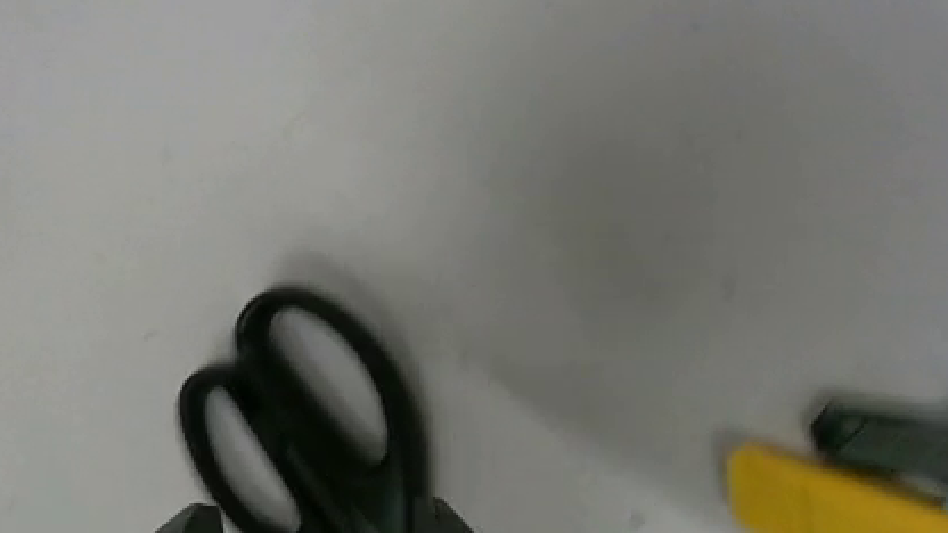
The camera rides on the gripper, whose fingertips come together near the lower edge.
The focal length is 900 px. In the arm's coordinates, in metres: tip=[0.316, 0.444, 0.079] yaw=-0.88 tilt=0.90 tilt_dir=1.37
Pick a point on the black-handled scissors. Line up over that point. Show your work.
Black-handled scissors: pixel (356, 497)
Spot straight below the gripper: (458, 459)
Gap right in the picture ~ -0.022 m
Gap up in the picture ~ -0.011 m
Picture right, in the arm's axes = (cos(yaw), sin(yaw)) = (cos(-0.88), sin(-0.88)) = (0.637, -0.771)
Picture up, in the arm's axes = (-sin(yaw), cos(yaw)) = (0.771, 0.637)
Move = gap right * picture right + gap up * picture up = -0.022 * (0.637, -0.771) + (-0.011) * (0.771, 0.637) = (-0.022, 0.010) m
Target = tip + move = (0.316, 0.444) + (-0.022, 0.010) = (0.294, 0.454) m
Distance to move = sqrt((-0.022)**2 + 0.010**2) = 0.024 m
Lined up before moving (within 0.02 m)? 0.024 >= 0.02, so no
